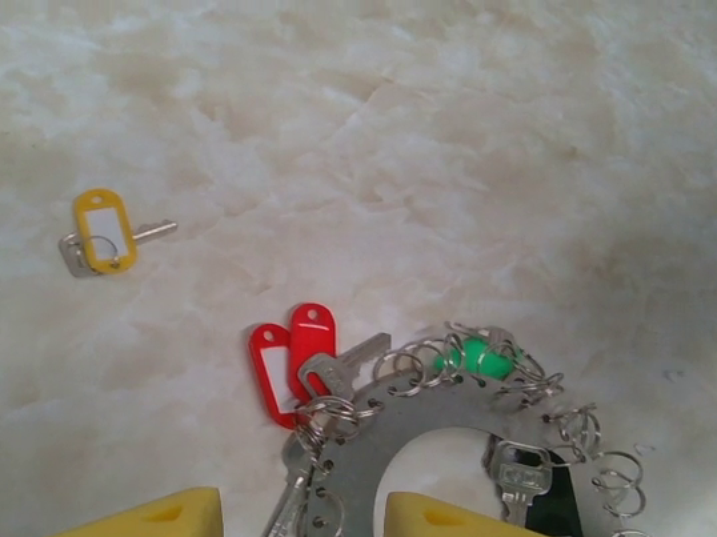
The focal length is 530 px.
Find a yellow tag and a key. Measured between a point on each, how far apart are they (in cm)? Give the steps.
Yellow tag: pixel (109, 245), depth ≈ 23.8 cm
Key: pixel (520, 467), depth ≈ 23.1 cm
Difference in the image plane ≈ 20.9 cm
Depth difference = 23.8 − 23.1 = 0.7 cm
Straight-line distance = √(difference in the image plane² + depth difference²) = √(20.9² + 0.7²) = 20.9 cm
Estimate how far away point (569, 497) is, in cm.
22.3
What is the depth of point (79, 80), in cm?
28.0
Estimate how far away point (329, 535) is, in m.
0.204
